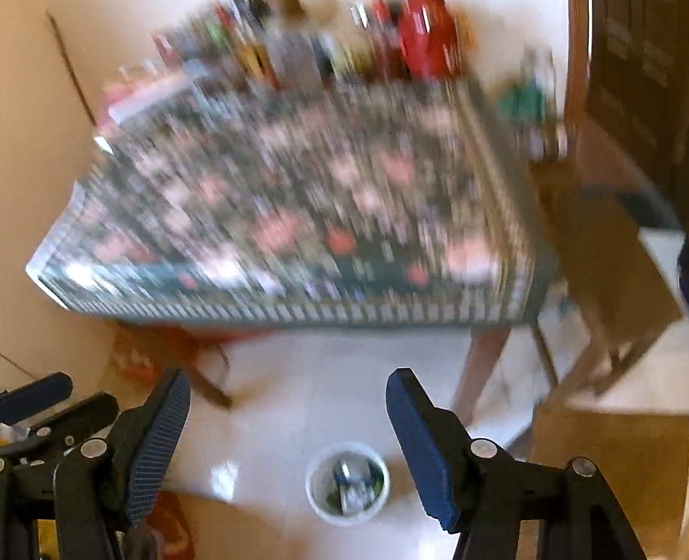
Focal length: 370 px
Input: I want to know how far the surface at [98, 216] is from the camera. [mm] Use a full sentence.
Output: The camera is separated from the surface at [98, 216] by 528 mm.
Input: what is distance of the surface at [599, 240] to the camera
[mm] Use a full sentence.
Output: Judging by eye, the surface at [599, 240] is 649 mm from the camera.
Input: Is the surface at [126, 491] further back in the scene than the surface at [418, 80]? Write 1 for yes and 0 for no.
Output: 0
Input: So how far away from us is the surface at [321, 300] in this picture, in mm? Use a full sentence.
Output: The distance between the lens and the surface at [321, 300] is 401 mm.
